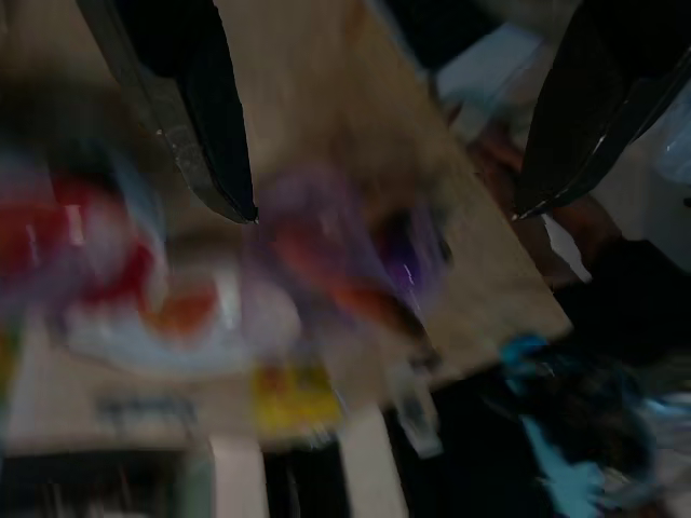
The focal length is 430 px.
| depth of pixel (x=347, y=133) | 261 mm |
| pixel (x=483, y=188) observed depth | 336 mm |
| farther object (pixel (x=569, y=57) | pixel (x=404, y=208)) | Pixel (x=404, y=208) |
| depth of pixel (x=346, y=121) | 253 mm |
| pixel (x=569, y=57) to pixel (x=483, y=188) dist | 263 mm |
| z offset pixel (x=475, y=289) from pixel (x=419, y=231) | 177 mm |
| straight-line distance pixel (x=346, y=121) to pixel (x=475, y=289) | 298 mm |
